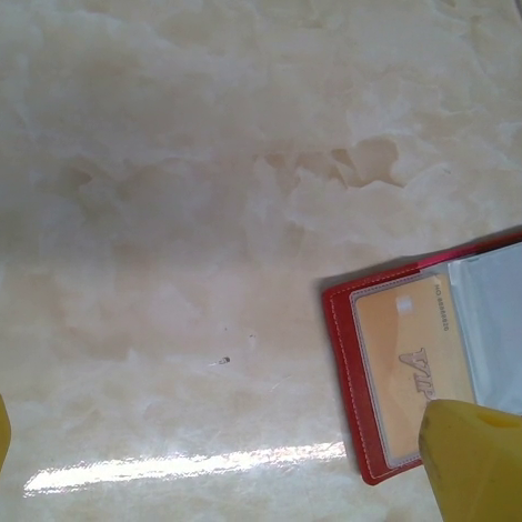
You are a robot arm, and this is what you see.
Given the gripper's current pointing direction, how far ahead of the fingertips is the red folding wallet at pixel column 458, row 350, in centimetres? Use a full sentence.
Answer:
The red folding wallet at pixel column 458, row 350 is 12 centimeters ahead.
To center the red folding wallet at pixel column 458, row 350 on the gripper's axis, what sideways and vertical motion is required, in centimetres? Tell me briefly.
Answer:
Shift 13 centimeters right and 7 centimeters down.
